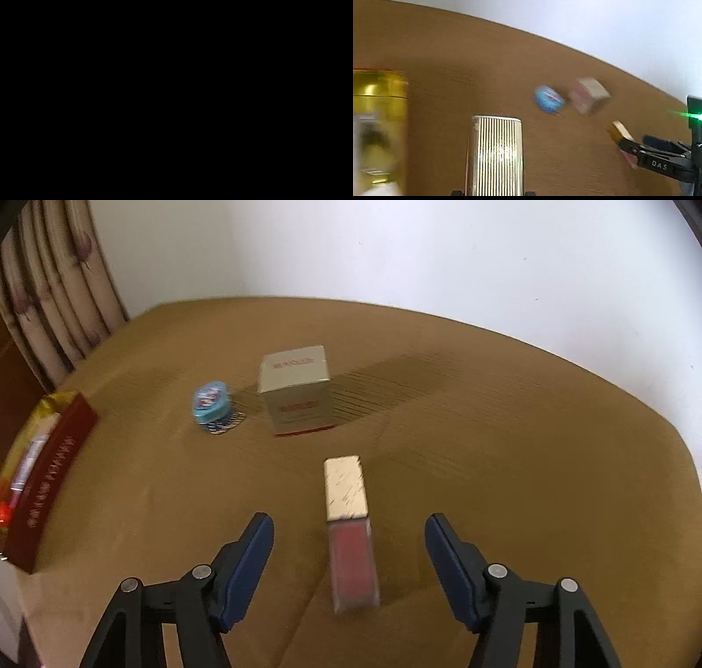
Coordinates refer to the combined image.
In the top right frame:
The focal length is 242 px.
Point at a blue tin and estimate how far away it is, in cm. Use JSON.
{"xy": [548, 97], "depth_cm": 35.3}
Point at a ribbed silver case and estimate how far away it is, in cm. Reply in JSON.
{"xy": [495, 188], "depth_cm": 11.0}
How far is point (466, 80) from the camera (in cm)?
36.4
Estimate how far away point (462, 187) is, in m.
0.259
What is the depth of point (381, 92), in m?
0.277
